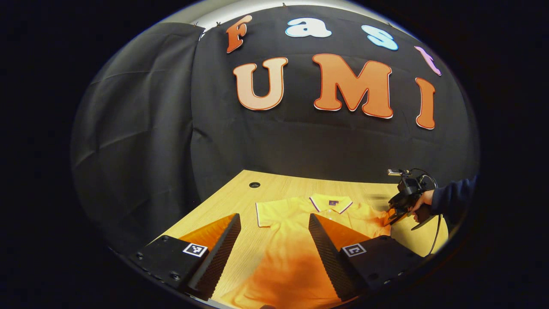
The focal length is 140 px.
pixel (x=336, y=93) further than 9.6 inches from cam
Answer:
Yes
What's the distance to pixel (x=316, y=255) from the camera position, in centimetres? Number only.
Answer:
27.1
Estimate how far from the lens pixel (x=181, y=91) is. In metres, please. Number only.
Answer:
0.592
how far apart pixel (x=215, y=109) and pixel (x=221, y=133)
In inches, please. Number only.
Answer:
6.5
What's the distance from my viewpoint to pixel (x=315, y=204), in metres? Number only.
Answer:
0.506
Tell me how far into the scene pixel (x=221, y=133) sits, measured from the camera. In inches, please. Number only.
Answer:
28.3
